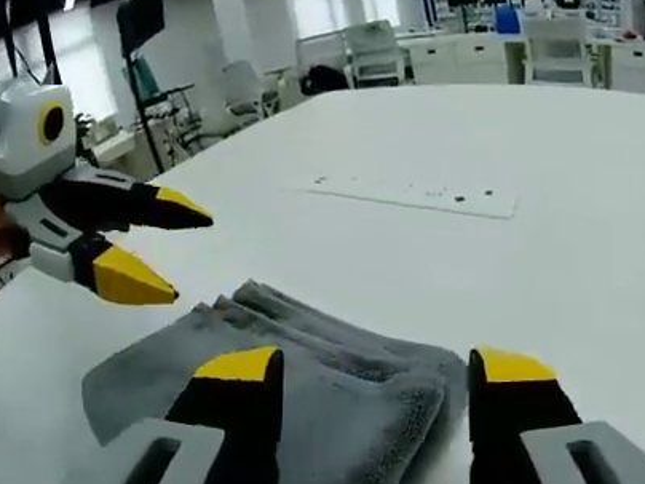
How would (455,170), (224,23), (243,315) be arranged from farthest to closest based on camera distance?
(224,23) → (455,170) → (243,315)

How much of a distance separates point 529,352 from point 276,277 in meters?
0.22

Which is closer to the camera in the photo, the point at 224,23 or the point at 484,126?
the point at 484,126

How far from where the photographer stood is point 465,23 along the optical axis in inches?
172.13

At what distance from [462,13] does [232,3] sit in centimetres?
370.9

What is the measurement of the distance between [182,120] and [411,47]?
189.2cm

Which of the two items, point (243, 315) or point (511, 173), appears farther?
point (511, 173)

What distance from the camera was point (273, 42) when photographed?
389.7 centimetres

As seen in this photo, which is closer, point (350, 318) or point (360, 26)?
point (350, 318)

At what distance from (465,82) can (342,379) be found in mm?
2609

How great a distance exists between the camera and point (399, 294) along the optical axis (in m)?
0.25

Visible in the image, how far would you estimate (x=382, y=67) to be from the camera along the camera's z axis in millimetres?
2514

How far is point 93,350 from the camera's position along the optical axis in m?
0.28

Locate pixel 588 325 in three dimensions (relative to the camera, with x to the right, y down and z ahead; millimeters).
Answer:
(173, 63, 170)

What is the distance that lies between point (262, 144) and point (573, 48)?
7.628 ft

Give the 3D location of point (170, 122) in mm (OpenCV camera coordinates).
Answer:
(-1099, -800, 2105)

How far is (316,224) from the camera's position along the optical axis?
1.223ft

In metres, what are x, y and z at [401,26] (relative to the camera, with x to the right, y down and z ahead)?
(1.381, -3.978, 5.215)

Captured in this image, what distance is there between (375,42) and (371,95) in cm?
199.4

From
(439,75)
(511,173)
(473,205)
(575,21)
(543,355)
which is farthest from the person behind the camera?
(439,75)

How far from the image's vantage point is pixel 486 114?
543mm

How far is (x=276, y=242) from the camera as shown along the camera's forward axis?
364mm

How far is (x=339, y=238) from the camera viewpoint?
338 millimetres
